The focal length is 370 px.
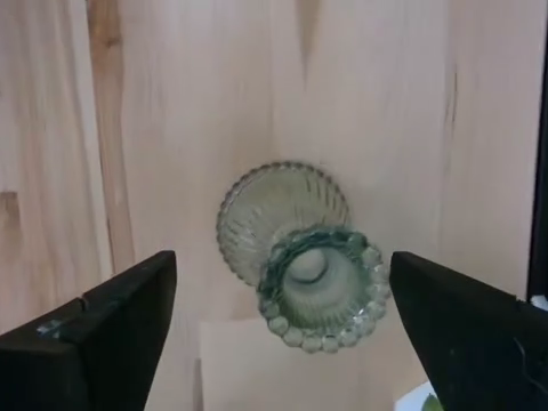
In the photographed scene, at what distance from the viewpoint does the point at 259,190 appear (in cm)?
18.7

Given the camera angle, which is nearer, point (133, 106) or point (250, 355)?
point (133, 106)

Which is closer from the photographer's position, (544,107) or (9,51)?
(9,51)

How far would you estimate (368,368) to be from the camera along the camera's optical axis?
21.2cm

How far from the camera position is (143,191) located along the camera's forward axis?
0.601 feet

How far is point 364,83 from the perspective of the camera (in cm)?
18.7

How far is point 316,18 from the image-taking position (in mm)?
179

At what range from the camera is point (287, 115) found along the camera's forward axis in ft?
0.607

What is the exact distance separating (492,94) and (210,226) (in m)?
0.158

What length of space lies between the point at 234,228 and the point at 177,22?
4.06 inches

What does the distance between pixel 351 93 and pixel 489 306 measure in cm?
13.7

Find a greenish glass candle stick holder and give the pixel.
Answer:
(306, 262)

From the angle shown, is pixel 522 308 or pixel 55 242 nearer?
pixel 522 308

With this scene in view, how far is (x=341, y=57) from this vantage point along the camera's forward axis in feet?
0.601

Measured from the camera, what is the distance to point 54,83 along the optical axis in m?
0.170

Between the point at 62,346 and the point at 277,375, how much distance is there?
0.566 feet

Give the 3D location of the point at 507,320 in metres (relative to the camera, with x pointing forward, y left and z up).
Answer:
(0.067, -0.041, -0.020)

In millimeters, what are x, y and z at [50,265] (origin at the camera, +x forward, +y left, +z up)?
(184, 116, -31)
